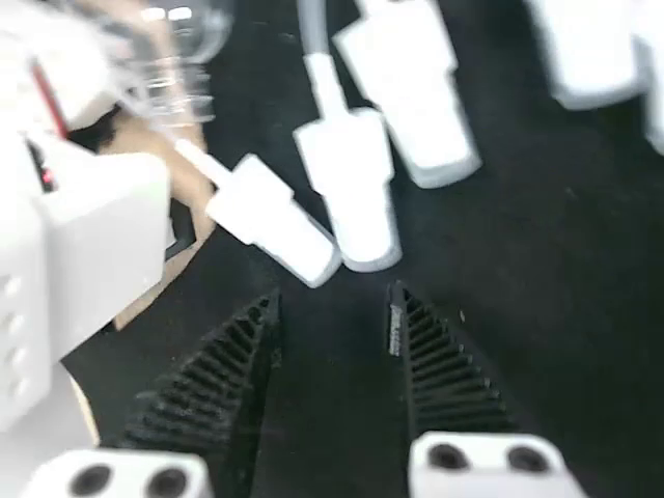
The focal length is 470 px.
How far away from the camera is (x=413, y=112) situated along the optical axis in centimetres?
12.7

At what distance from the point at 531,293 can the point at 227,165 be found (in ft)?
0.338

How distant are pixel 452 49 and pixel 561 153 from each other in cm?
4.0

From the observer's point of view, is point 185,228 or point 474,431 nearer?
point 474,431

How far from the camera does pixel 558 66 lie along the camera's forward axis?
0.382 ft

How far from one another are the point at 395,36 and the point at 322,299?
86 millimetres

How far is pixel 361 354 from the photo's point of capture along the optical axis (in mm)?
168

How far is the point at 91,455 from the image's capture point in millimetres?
76

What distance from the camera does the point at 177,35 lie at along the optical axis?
0.445 ft

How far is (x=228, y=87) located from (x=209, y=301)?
78mm

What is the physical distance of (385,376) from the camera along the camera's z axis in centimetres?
17.0

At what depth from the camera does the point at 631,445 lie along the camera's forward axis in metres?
0.156

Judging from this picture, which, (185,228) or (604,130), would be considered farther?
(185,228)

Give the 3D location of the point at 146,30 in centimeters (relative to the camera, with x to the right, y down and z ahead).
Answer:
(-5.2, -6.1, 13.7)

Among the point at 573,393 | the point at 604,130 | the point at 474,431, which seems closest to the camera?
the point at 474,431

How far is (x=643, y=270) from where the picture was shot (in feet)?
0.440

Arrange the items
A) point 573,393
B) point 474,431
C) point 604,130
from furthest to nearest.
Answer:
point 573,393
point 604,130
point 474,431

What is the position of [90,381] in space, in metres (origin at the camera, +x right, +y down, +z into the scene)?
(-0.103, 0.061, 0.207)

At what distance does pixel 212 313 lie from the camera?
17.8cm

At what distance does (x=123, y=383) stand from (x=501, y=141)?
0.177m

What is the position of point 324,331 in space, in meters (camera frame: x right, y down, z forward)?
(-0.001, 0.032, 0.168)

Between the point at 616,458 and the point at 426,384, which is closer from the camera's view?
the point at 426,384
